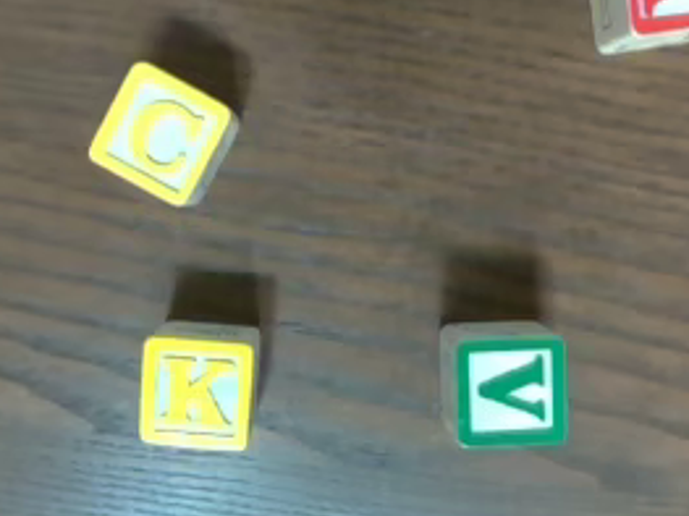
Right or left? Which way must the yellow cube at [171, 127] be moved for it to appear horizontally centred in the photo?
Right.
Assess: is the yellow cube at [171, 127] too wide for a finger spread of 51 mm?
No.
